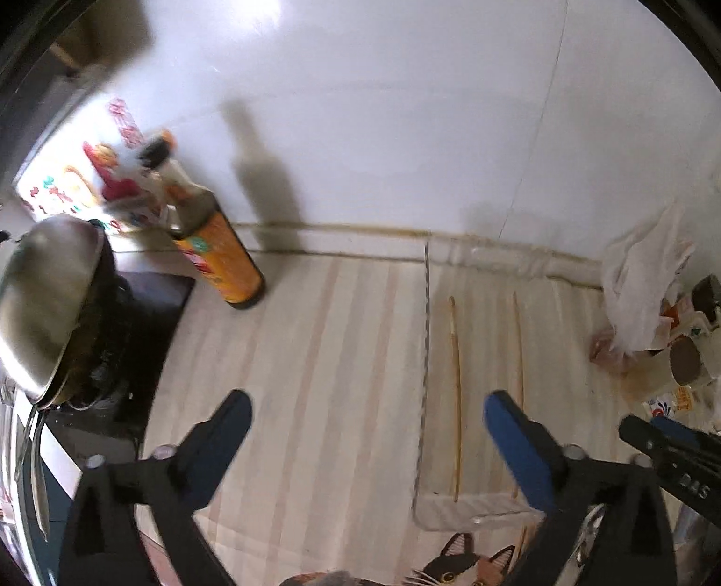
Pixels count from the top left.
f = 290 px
Find the striped counter. Give the pixel, then the depth in cm. column 318, row 365, 31.4 centimetres
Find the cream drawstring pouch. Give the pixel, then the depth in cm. This image doesn't seem to have a cream drawstring pouch in it.
